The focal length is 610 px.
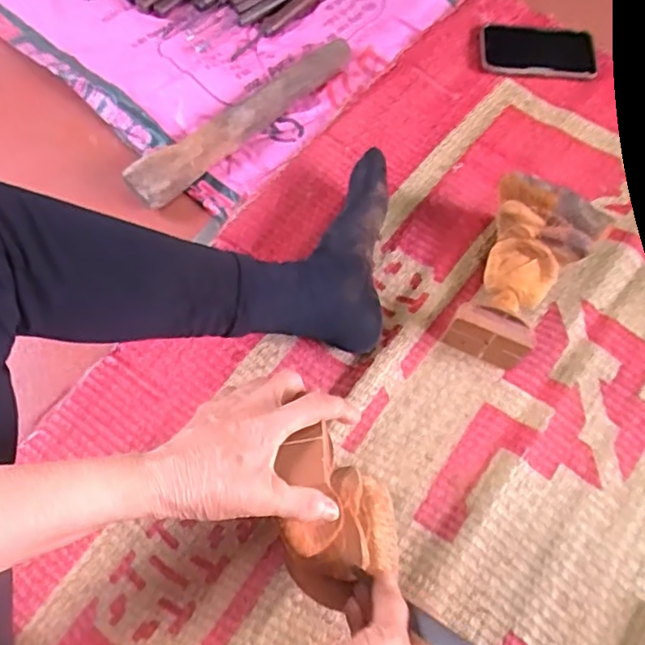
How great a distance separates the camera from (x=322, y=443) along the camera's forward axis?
0.43m

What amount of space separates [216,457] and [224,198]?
0.39 meters

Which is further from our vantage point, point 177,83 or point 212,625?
point 177,83

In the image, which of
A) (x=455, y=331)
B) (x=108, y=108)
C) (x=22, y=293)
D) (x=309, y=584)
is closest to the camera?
(x=22, y=293)

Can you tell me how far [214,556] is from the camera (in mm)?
557

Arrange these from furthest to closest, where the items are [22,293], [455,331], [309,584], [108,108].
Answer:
[108,108], [455,331], [309,584], [22,293]

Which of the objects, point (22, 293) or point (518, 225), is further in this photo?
point (518, 225)

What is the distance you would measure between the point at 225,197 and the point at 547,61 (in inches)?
17.16

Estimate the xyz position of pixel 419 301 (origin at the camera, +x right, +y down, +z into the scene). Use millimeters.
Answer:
(102, -22, 641)

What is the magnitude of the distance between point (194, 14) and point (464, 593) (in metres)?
0.76

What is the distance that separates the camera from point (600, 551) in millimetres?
565

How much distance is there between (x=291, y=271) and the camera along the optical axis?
580 mm

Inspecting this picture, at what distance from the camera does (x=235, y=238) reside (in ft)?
2.22

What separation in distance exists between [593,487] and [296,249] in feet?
1.26

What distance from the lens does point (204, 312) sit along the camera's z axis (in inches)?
21.11

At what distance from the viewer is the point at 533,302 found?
0.62 m

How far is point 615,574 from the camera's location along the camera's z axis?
555mm

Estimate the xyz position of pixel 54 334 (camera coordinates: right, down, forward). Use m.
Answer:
(-0.211, 0.009, 0.479)

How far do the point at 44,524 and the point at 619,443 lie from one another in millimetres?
519

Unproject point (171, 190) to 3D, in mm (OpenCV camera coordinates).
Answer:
(-169, -148, 680)

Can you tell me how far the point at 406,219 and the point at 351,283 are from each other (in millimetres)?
141

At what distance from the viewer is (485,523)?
0.57 metres

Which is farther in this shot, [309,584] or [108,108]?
[108,108]
